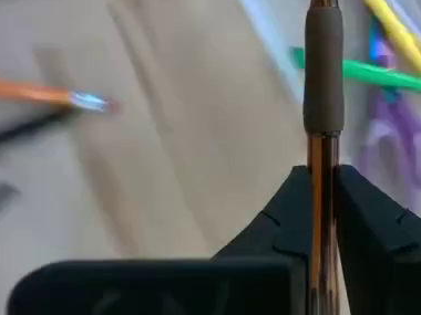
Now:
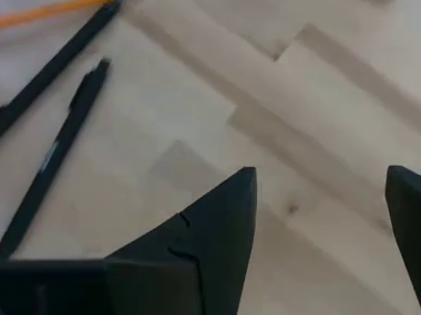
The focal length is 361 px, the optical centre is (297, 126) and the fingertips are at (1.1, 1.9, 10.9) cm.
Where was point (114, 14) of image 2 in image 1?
[56, 120]
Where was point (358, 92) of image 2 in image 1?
out of view
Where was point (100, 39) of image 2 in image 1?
[12, 144]
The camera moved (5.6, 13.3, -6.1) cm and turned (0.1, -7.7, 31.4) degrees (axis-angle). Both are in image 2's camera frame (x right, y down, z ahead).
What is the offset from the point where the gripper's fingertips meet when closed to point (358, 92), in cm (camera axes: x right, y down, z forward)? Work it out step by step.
Same point in image 1: out of view, so can't triangulate
Estimated depth ≈ 27.7 cm
Right of the camera = (x - centre x) * depth / focal length = (358 - 297) * 27.7 / 361 = 4.7 cm
Down from the camera = (y - centre y) * depth / focal length = (92 - 126) * 27.7 / 361 = -2.6 cm
From the fingertips = (right, down, depth) - fingertips = (4.7, -2.6, 27.7) - (1.1, 1.9, 10.9) = (3.6, -4.5, 16.8) cm
Between the fingers? no
